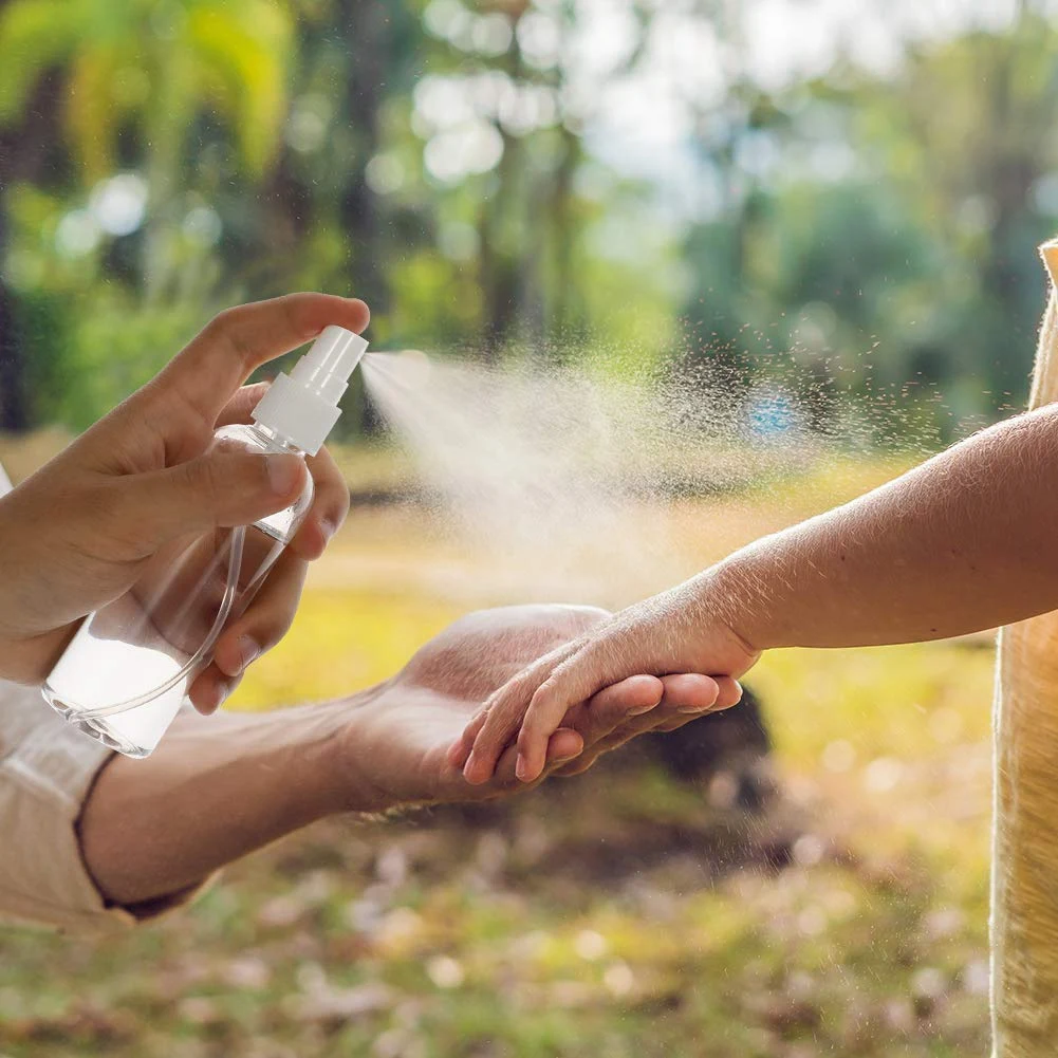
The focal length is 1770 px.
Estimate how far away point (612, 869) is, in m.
0.76
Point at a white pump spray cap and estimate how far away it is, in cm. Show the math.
Pixel: (312, 390)
Endpoints: (281, 437), (351, 331)
Span in the image = √((351 − 281)² + (437 − 331)²) = 127 px
True span ≈ 4.2 cm
Depth = focal length × true span / span in the image = 1770 × 4.2 / 127 = 58.5 cm
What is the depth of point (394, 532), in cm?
73.1
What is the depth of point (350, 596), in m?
0.75
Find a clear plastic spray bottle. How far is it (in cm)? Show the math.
Pixel: (196, 575)
Endpoints: (91, 734), (357, 336)
Span in the image = √((357 − 91)² + (734 − 336)²) = 479 px
True span ≈ 17.4 cm
Depth = focal length × true span / span in the image = 1770 × 17.4 / 479 = 64.3 cm
